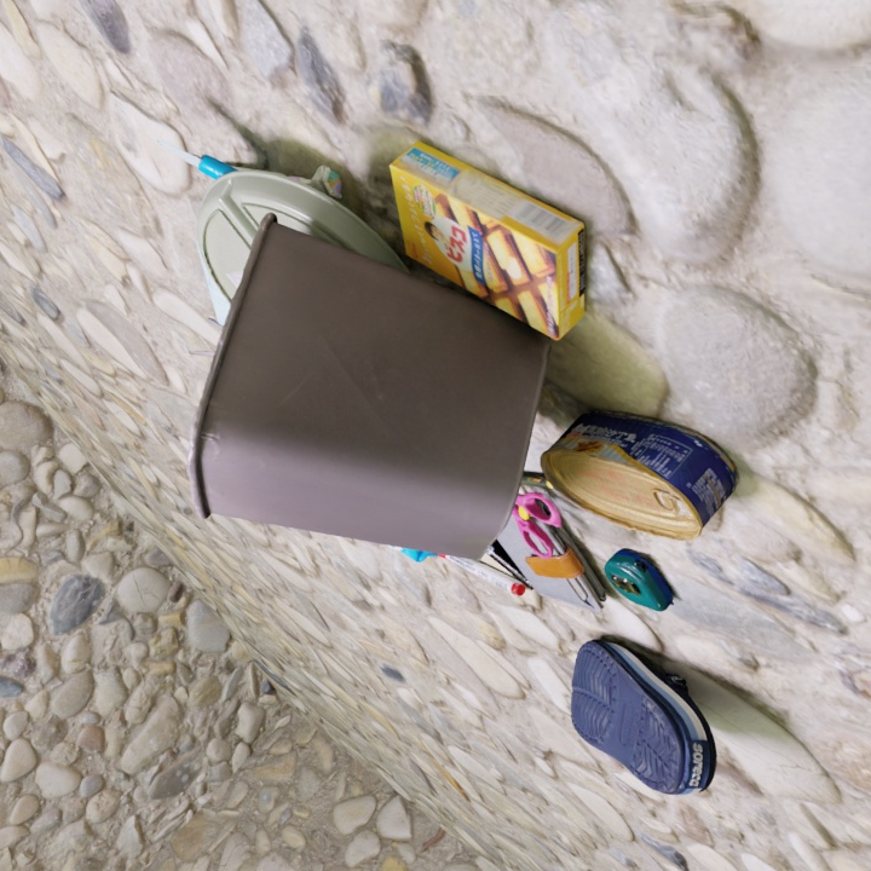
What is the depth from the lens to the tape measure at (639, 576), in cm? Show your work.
Opposite edges: (613, 554), (667, 608)
True size parallel to the image plane ≈ 6.6 cm
Apparent size = √((667 − 613)² + (608 − 554)²) = 76 px
Focal length ≈ 1110 px
Distance from the camera = focal length × true size ÷ apparent size = 1110 × 6.6 ÷ 76 = 96.4 cm
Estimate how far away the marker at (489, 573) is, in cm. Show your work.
Opposite edges: (440, 555), (521, 596)
True size parallel to the image plane ≈ 10.2 cm
Apparent size = √((521 − 440)² + (596 − 555)²) = 91 px
Distance from the camera = focal length × true size ÷ apparent size = 1110 × 10.2 ÷ 91 = 124.4 cm
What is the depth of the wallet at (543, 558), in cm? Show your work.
Opposite edges: (530, 491), (598, 612)
True size parallel to the image plane ≈ 13.2 cm
Apparent size = √((598 − 530)² + (612 − 491)²) = 139 px
Distance from the camera = focal length × true size ÷ apparent size = 1110 × 13.2 ÷ 139 = 105.4 cm
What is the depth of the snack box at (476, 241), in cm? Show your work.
Opposite edges: (391, 182), (583, 288)
True size parallel to the image plane ≈ 14.5 cm
Apparent size = √((583 − 391)² + (288 − 182)²) = 219 px
Distance from the camera = focal length × true size ÷ apparent size = 1110 × 14.5 ÷ 219 = 73.5 cm
